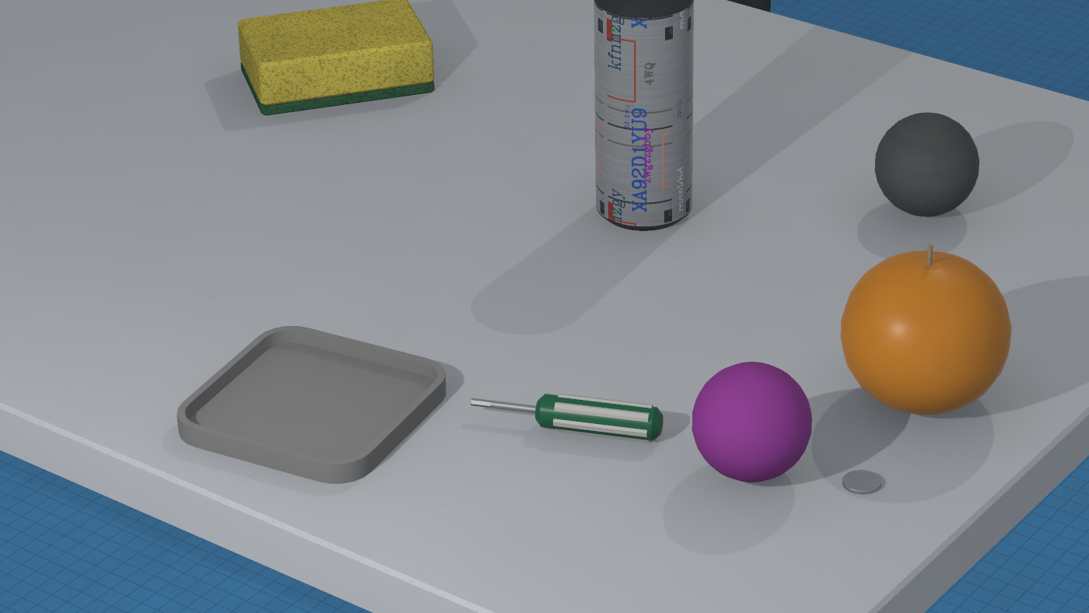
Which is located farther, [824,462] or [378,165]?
[378,165]

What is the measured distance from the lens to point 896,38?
329.0 cm

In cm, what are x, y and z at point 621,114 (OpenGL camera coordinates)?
(4.1, 10.2, -161.5)

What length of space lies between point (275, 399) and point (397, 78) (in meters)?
0.346

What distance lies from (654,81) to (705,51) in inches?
9.87

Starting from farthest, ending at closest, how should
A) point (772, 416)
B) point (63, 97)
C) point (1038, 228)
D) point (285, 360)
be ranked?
point (63, 97)
point (1038, 228)
point (285, 360)
point (772, 416)

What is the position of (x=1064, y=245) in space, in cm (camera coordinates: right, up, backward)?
(28.0, 3.3, -163.0)

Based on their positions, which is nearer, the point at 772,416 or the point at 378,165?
the point at 772,416

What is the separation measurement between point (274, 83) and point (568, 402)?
39.0 centimetres

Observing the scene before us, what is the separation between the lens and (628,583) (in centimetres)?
136.7

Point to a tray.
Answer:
[312, 404]

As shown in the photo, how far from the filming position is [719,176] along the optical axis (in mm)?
1705

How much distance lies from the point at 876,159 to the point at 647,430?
270 mm

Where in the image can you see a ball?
[926,164]

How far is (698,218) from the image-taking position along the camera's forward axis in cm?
166.3

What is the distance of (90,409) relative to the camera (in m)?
1.503

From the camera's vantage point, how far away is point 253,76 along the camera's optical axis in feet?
5.876

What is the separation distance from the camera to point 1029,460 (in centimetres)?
144.9

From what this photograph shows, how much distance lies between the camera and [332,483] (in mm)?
1441
